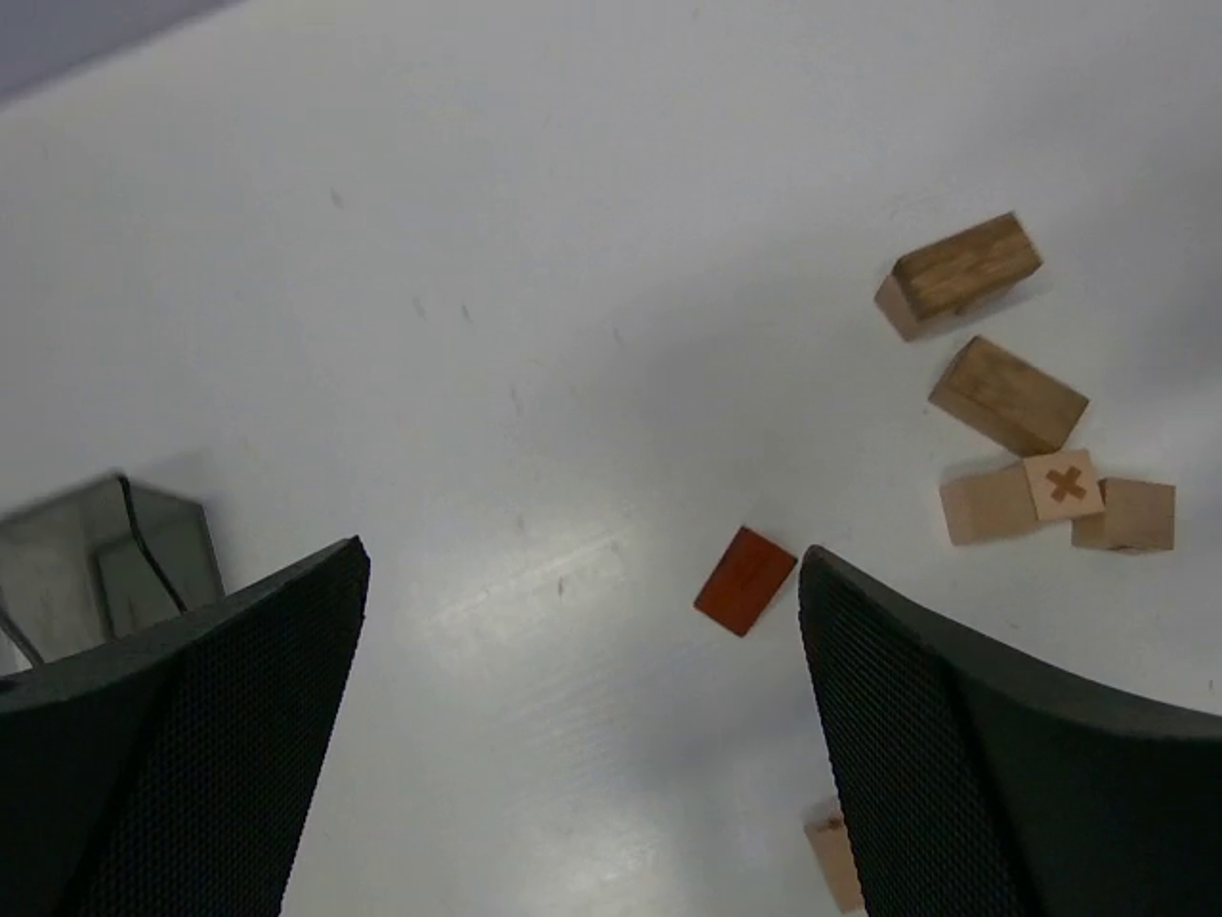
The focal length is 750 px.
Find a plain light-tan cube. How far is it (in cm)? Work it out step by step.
Pixel: (1135, 524)
Opposite edges: (1121, 552), (1129, 479)
Size in pixels = sqrt((1129 - 1121)^2 + (552 - 479)^2) = 73 px
Physical size ≈ 3.3 cm
Distance = focal length * physical size / size in pixels = 750 * 3.3 / 73 = 33.9 cm
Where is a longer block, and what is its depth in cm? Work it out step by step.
Pixel: (990, 390)
Opposite edges: (950, 365), (1068, 436)
Size in pixels = sqrt((1068 - 950)^2 + (436 - 365)^2) = 138 px
Physical size ≈ 6.1 cm
Distance = focal length * physical size / size in pixels = 750 * 6.1 / 138 = 33.2 cm
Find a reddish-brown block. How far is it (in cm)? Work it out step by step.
Pixel: (753, 568)
Opposite edges: (719, 565), (771, 599)
Size in pixels = sqrt((771 - 719)^2 + (599 - 565)^2) = 62 px
Physical size ≈ 2.9 cm
Distance = focal length * physical size / size in pixels = 750 * 2.9 / 62 = 35.1 cm
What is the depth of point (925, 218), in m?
0.399
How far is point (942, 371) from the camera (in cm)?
38.2
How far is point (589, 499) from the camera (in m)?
0.387
